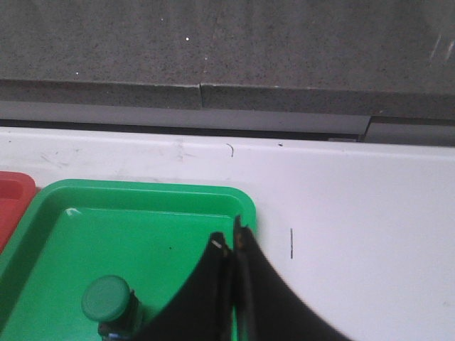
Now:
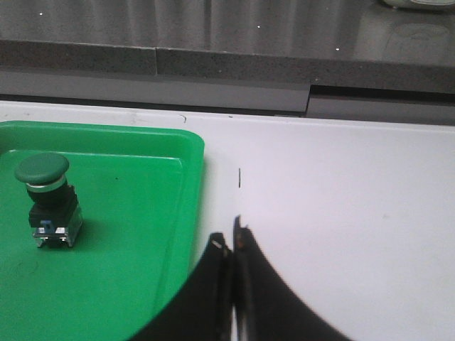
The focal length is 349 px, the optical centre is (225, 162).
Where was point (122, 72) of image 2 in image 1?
[166, 106]
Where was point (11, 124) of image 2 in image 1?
[65, 185]
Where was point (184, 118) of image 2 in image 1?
[231, 149]
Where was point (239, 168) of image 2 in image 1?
[291, 228]
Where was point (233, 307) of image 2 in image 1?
on the gripper
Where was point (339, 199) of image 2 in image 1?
[399, 278]
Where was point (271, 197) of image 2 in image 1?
[326, 273]
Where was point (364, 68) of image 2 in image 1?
[439, 100]
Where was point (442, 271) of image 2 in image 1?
out of view
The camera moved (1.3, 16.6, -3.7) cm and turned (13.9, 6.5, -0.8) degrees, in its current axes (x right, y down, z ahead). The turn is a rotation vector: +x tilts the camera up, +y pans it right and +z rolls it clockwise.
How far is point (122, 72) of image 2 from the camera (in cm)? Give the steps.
In image 1: (166, 106)
Lens distortion: small
Corrected for the turn = (166, 106) rotated by (-13.9, -6.5, 0.8) degrees = (125, 190)
Parallax in y = 190 - 72 = 118 px
Pixels from centre = 190 - 162 = 28 px
Depth = (focal length * move down - pixels from centre * move ahead) / parallax = (349 * 16.6 - 28 * (-3.7)) / 118 = (5793.4 - (-103.6)) / 118 = 5897 / 118 = 50.0 cm
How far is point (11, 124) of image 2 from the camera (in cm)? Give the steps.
In image 1: (65, 185)
Lens distortion: small
Corrected for the turn = (65, 185) rotated by (-13.9, -6.5, 0.8) degrees = (4, 275)
Parallax in y = 275 - 124 = 151 px
Pixels from centre = 275 - 162 = 113 px
Depth = (focal length * move down - pixels from centre * move ahead) / parallax = (349 * 16.6 - 113 * (-3.7)) / 151 = (5793.4 - (-418.1)) / 151 = 6211.5 / 151 = 41.1 cm
